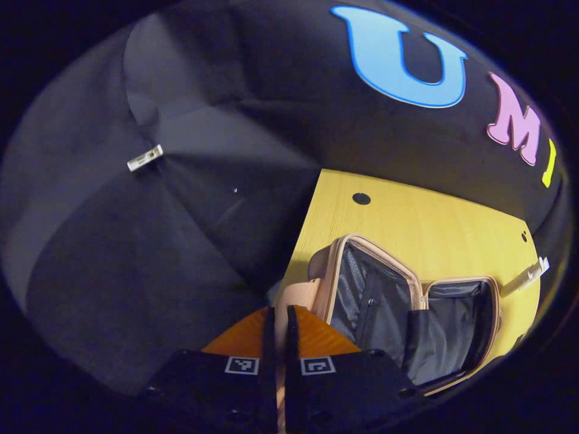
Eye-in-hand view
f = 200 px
### How far does the camera sit from pixel <238, 122>? I need it in cm.
49.3cm

### For this image, determine the depth of pixel <429, 125>. I need it in cm.
32.7cm

### How far from the camera would you say pixel <264, 143> is? I need it in cm.
55.7cm

### What's the straight distance from pixel <172, 244> over to pixel <418, 299>? I need it in cm.
57.4cm

### the depth at pixel <418, 299>? I need it in cm.
23.0cm

### From this vantage point, how far off is pixel <414, 241>? I need it in cm.
40.6cm

### Pixel <437, 289> vs pixel <172, 244>: is the first one farther from the camera? (Y/N)
N

### What distance separates pixel <437, 289> from pixel <429, 125>? I need it in cm.
41.7cm

